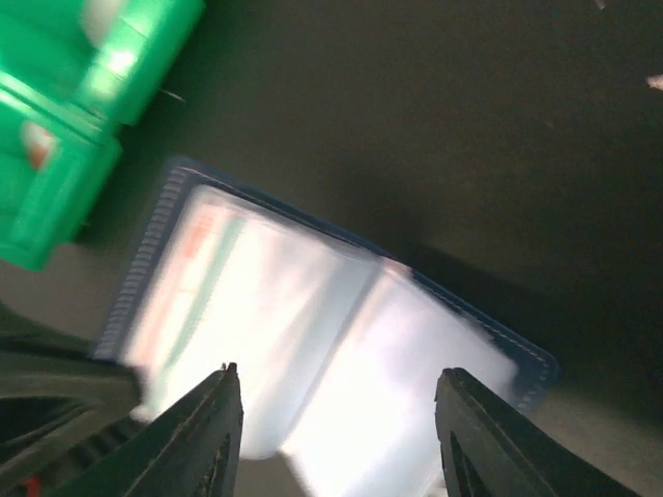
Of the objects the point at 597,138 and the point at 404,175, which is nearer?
the point at 597,138

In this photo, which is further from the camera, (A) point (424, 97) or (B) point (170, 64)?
(B) point (170, 64)

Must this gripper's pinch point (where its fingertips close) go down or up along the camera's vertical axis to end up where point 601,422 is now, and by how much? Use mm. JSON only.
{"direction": "down", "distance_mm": 23}

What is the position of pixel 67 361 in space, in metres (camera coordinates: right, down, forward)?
(-0.094, 0.041, 0.146)

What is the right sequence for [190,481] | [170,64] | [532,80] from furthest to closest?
[170,64] > [532,80] > [190,481]

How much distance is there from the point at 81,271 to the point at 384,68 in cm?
28.5

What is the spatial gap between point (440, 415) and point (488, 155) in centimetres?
10.3

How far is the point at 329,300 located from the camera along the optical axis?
0.15m

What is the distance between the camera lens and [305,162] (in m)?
0.21

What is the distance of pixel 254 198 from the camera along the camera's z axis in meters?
0.14

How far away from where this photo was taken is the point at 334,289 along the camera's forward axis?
0.15 m

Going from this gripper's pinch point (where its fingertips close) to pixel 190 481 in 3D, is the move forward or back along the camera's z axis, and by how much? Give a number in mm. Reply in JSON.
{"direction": "back", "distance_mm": 25}

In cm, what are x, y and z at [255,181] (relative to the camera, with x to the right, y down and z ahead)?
(-4.0, -3.8, 22.7)

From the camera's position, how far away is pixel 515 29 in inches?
6.15

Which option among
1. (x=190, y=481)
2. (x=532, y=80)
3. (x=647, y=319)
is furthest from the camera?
(x=532, y=80)

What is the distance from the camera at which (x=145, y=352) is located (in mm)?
151

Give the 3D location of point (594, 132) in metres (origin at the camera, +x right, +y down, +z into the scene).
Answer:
(0.092, -0.041, 0.138)

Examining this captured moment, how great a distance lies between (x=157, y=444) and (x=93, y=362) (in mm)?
109

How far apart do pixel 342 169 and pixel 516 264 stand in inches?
3.52

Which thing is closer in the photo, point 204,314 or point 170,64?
point 204,314

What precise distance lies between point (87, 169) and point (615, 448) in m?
0.32

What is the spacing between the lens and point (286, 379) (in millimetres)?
156

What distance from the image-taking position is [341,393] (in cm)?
16.0

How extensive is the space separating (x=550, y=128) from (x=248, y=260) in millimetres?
119

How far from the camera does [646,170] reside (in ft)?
0.42

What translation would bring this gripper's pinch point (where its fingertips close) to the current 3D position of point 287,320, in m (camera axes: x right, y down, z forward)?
(-0.017, -0.008, 0.050)

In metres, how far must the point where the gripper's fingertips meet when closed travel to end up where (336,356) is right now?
0.06
